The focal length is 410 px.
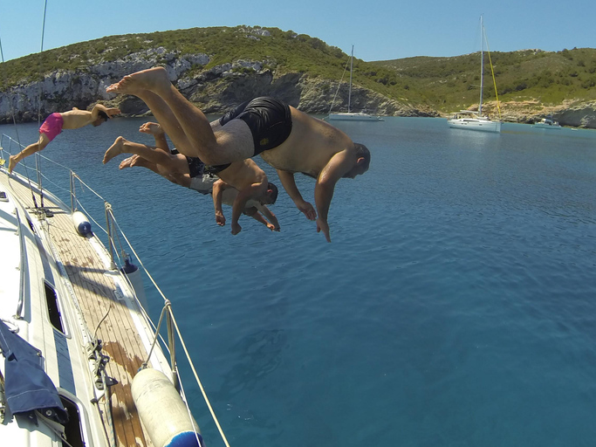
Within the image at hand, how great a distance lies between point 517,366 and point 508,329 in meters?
1.76

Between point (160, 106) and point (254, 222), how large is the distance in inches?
669

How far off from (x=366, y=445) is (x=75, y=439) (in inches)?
207

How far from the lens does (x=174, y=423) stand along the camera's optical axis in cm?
472

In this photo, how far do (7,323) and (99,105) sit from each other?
4.12 meters

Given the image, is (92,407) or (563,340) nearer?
(92,407)

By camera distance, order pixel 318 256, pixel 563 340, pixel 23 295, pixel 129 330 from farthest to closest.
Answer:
pixel 318 256
pixel 563 340
pixel 129 330
pixel 23 295

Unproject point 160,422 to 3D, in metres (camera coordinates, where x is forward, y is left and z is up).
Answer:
(4.76, 1.57, -2.28)

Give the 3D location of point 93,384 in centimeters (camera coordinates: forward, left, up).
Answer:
(577, 282, -223)

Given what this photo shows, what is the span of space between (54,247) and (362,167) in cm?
851

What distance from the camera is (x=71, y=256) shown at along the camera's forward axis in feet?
35.2

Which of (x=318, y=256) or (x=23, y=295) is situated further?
(x=318, y=256)

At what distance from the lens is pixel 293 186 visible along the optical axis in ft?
22.5

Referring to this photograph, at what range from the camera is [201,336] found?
11084mm

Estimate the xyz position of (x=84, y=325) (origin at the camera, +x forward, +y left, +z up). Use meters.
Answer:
(7.19, 3.68, -1.75)

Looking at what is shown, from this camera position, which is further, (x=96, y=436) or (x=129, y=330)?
(x=129, y=330)

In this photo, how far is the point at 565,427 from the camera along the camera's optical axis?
8.52m

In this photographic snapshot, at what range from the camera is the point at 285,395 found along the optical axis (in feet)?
29.6

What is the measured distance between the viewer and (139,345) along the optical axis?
7149mm

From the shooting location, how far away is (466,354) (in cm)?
1069

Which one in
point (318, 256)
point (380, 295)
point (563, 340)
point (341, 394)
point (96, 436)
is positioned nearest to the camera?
point (96, 436)

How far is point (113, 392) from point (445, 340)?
337 inches

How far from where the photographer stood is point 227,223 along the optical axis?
2066 centimetres
